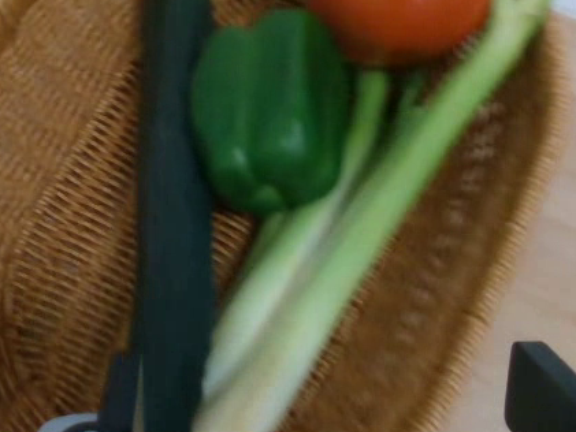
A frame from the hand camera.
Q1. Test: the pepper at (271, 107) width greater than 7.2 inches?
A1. nope

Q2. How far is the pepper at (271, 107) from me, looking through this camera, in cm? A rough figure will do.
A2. 36 centimeters

